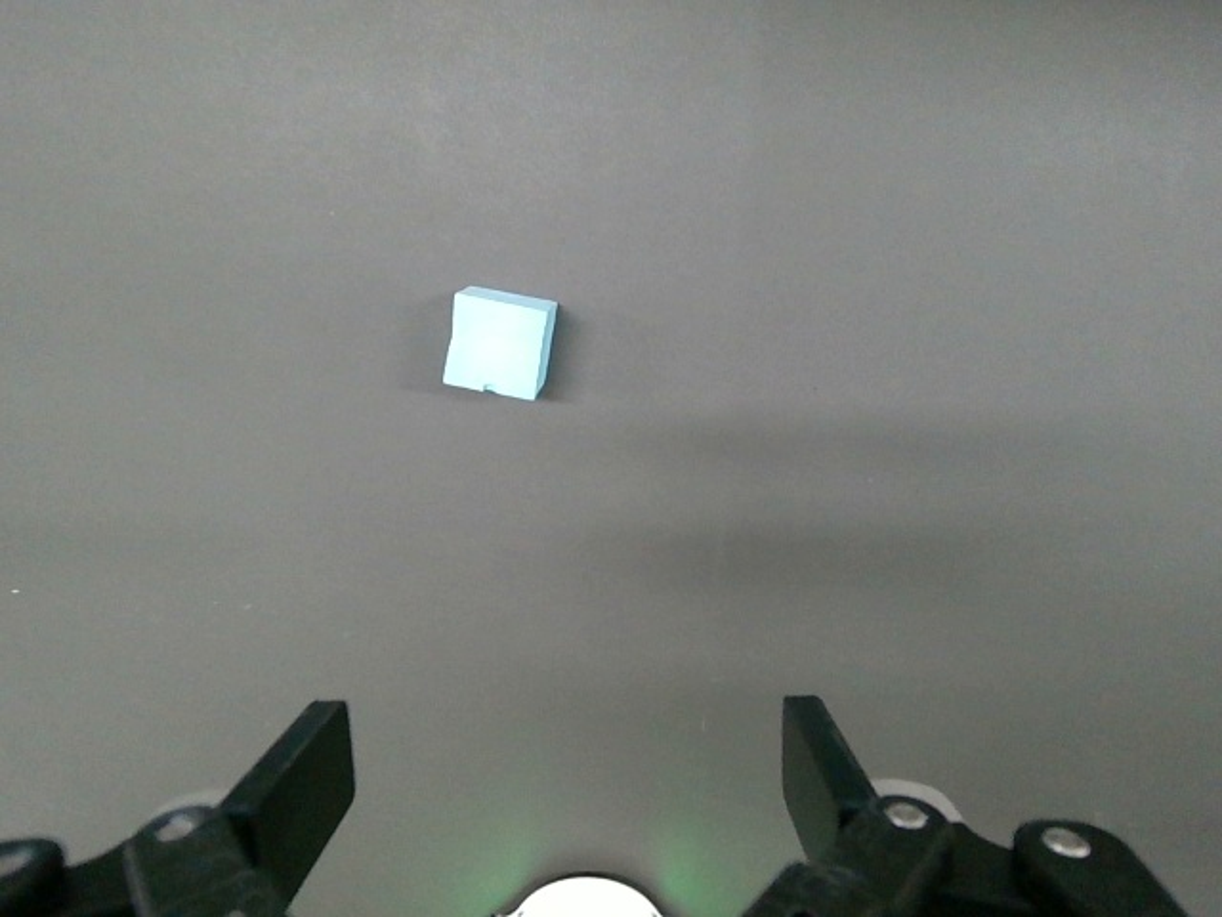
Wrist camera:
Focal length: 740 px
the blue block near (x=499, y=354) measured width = 2.5in
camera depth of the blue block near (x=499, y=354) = 18.6in
